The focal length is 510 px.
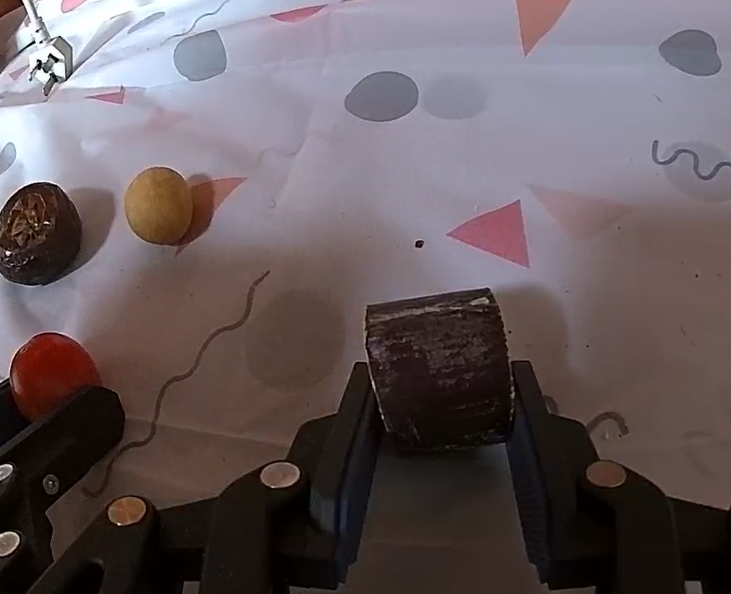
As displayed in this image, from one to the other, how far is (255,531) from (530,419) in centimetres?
5.5

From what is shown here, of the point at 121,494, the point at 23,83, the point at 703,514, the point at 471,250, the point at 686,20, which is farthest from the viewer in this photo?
the point at 23,83

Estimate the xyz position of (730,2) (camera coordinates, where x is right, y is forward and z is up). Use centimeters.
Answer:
(16.3, 16.0, 13.2)

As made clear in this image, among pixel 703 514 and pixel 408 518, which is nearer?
pixel 703 514

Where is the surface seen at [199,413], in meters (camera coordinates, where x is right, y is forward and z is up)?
(-0.046, 0.134, -0.032)

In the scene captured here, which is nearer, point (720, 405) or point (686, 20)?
point (720, 405)

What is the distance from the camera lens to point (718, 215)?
5.40 inches

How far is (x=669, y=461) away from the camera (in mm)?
102

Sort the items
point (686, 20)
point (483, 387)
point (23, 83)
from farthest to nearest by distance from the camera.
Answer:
1. point (23, 83)
2. point (686, 20)
3. point (483, 387)

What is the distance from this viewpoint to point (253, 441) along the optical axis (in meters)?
0.127

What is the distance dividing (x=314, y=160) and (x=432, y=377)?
113mm

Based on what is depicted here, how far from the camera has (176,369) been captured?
5.63 inches

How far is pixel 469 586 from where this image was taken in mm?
97

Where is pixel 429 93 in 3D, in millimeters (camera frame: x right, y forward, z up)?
(25, 196, 82)

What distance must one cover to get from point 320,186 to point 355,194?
14 mm

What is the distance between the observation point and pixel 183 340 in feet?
0.488

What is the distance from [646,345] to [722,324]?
0.025 metres

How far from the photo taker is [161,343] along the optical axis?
15.0 cm

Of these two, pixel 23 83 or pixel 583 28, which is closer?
pixel 583 28

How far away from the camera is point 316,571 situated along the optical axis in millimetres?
71

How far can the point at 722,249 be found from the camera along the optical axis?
0.130 m

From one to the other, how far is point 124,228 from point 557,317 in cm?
15.6

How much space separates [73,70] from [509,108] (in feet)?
1.003
